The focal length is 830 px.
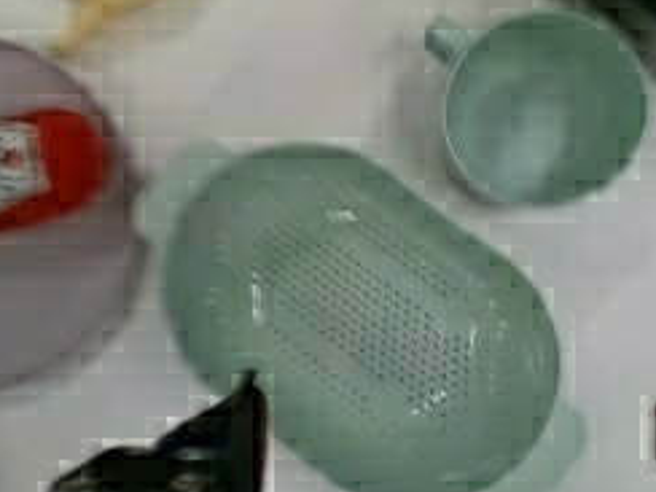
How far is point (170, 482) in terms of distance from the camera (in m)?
0.112

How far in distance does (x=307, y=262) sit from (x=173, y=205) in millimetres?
96

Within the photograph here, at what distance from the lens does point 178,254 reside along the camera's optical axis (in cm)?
52.5

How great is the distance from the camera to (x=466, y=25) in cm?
59.4

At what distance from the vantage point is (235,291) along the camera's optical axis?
1.764 ft

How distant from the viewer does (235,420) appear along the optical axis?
134mm

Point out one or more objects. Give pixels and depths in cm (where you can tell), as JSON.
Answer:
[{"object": "mug", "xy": [541, 106]}, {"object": "strainer", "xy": [361, 318], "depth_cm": 54.5}]

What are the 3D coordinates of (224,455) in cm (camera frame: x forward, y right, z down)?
(12.1, -1.5, 3.1)

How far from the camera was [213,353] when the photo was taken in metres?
0.531

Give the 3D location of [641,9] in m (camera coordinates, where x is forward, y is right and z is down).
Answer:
(0.588, 0.217, -0.164)

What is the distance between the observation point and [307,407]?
1.768 ft

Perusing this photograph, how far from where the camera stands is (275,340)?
0.541m
